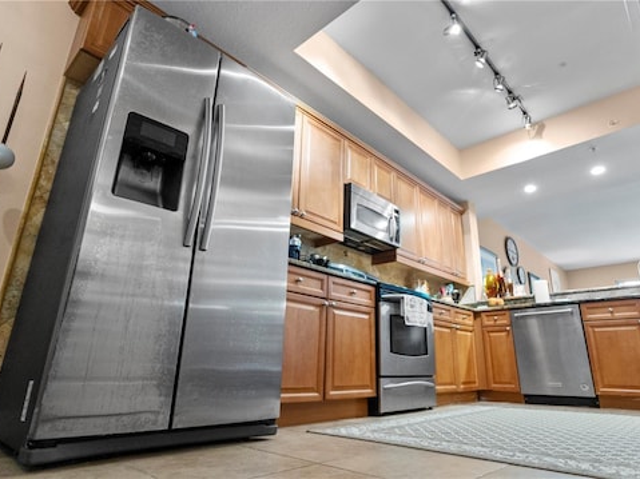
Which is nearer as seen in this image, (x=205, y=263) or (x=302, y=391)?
(x=205, y=263)

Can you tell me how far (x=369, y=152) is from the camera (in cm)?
362

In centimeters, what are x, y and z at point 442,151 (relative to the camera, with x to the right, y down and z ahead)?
(136, -97, 412)

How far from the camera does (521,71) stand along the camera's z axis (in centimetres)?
325

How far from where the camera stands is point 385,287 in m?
2.93

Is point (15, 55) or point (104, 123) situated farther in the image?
point (15, 55)

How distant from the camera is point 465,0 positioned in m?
2.66

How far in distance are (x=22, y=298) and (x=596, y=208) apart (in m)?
6.52

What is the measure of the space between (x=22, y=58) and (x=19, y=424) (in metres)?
1.85

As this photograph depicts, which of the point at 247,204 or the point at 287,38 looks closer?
the point at 247,204

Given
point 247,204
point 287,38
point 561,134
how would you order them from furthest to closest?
point 561,134 > point 287,38 > point 247,204

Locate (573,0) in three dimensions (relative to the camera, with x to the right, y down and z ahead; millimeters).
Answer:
(1836, -1725, 2634)

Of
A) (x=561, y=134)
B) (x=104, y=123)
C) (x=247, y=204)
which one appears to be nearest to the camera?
(x=104, y=123)

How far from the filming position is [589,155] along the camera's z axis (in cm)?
380

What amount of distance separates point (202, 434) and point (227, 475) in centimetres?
46

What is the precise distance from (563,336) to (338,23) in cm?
341

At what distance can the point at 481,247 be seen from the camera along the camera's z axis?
5345 mm

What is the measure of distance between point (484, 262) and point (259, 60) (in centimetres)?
410

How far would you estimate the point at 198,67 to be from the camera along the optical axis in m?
1.87

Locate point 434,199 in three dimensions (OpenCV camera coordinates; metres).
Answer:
(1.37, -0.47, 4.41)

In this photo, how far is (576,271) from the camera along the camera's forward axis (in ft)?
30.6

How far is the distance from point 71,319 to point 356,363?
1.74 metres

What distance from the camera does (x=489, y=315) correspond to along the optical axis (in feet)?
13.1
